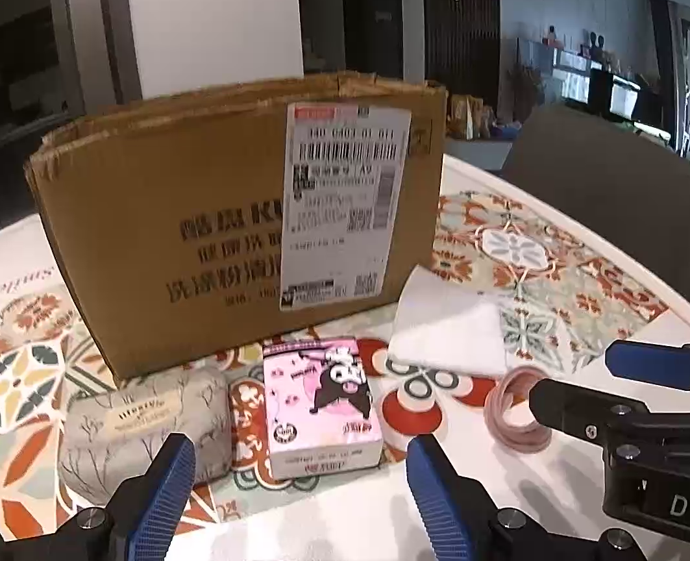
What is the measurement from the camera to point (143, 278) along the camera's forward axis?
0.19 m

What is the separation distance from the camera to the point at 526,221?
16.95 inches

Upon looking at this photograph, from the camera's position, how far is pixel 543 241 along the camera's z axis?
39.1 centimetres

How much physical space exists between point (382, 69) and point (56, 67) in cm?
268.0

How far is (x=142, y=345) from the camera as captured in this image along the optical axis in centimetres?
21.2

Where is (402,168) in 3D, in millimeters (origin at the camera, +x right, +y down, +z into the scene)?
(35, -67, 230)

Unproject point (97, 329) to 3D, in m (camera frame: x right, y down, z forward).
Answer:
(-0.138, 0.024, 0.192)

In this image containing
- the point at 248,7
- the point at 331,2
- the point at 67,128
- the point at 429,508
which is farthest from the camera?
the point at 331,2

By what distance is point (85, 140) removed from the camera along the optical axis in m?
0.15

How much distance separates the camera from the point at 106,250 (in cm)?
17.4

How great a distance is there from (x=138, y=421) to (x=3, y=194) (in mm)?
3540

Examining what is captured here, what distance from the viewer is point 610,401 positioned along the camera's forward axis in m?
0.11

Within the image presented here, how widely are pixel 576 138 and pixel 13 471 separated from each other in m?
0.71

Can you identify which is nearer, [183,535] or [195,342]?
[183,535]

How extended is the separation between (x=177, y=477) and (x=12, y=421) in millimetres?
207

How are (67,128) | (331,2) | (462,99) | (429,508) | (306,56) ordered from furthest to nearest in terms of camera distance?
1. (306,56)
2. (331,2)
3. (462,99)
4. (67,128)
5. (429,508)

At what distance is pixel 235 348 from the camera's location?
24.8 centimetres

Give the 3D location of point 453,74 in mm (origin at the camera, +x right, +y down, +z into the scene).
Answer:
(757, -1408, 2396)

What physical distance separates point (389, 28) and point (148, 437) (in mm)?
3120

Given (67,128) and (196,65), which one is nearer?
(67,128)

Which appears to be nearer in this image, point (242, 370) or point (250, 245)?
point (250, 245)

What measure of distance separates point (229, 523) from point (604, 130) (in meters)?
0.62

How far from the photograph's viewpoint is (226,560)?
0.439ft
